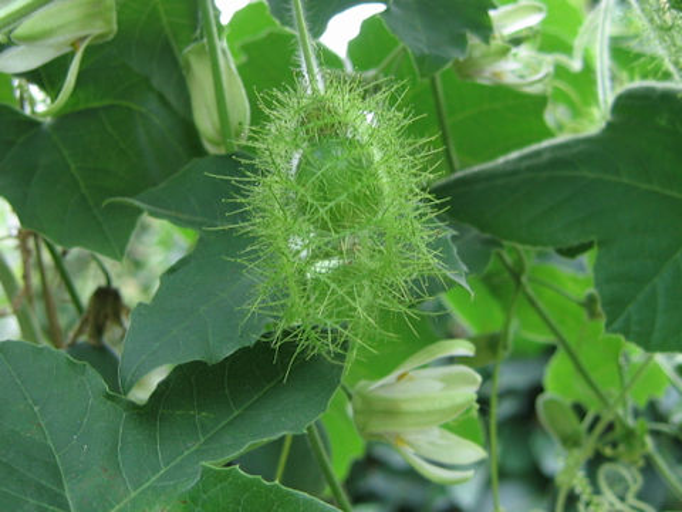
The white flower at (x=422, y=411) is at a depth of 30 centimeters.
The hairy green fruit at (x=338, y=216) lies at a distance from the white flower at (x=422, y=411) of about 6 centimeters.
The depth of the surface at (x=404, y=204) is 26 centimeters.
